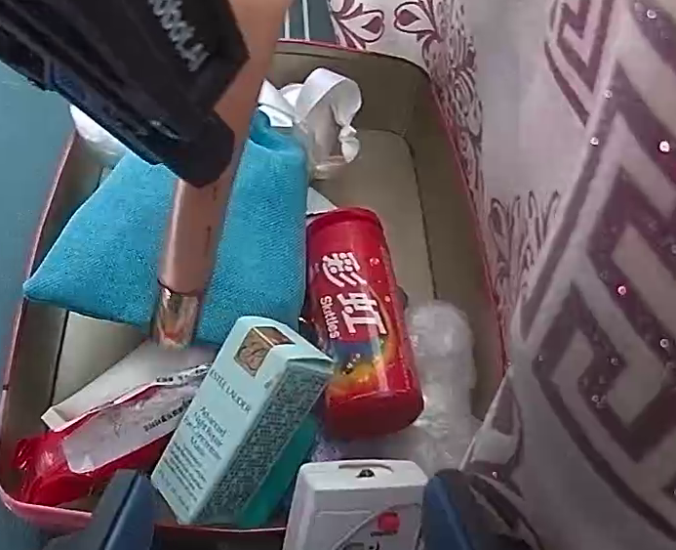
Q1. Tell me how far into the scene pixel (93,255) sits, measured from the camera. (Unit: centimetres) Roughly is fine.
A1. 22 cm

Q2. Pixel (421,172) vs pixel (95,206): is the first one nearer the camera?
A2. Nope

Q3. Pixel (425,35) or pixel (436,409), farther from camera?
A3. Pixel (425,35)

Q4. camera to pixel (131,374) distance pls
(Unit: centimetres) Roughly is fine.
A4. 23 cm

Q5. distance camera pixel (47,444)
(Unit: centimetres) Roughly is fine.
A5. 20 cm

